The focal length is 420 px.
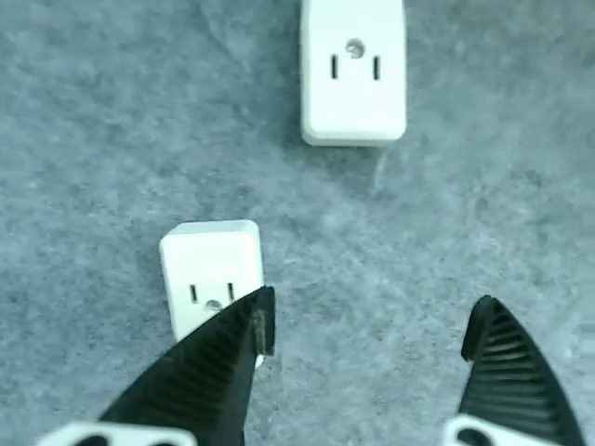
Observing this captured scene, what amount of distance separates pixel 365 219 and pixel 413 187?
20 millimetres

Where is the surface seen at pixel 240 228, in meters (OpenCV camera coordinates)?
(-0.022, 0.002, 0.135)

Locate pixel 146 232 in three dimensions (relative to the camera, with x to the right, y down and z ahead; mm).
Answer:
(-59, 3, 151)

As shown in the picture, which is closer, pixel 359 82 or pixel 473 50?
pixel 359 82

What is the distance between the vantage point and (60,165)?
0.14 meters

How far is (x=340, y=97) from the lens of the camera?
117 millimetres

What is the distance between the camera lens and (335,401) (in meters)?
0.17

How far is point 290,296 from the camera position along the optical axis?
156mm

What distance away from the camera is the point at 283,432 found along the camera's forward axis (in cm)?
16.8

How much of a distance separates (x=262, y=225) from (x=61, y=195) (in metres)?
0.07

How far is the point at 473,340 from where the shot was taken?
0.350 feet

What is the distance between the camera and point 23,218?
0.15m

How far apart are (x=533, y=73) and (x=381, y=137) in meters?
0.06

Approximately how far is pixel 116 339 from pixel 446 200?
0.13 m

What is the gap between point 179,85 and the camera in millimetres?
139

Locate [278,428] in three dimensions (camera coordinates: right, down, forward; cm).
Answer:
(-1.3, 8.2, 16.8)

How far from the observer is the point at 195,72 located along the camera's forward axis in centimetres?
13.8

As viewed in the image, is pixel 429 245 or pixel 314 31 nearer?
pixel 314 31

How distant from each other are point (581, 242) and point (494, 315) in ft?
0.22

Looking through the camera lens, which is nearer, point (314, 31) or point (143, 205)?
point (314, 31)

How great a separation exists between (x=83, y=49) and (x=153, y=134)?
3.4 centimetres
